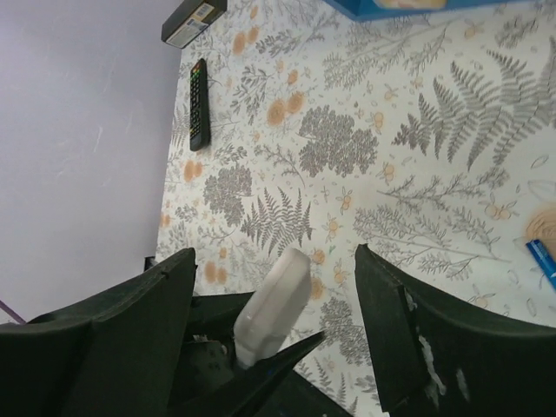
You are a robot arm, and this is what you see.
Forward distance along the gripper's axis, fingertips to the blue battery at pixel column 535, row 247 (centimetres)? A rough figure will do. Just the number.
6
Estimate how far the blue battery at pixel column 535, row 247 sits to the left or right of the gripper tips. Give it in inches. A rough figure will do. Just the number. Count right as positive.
+8
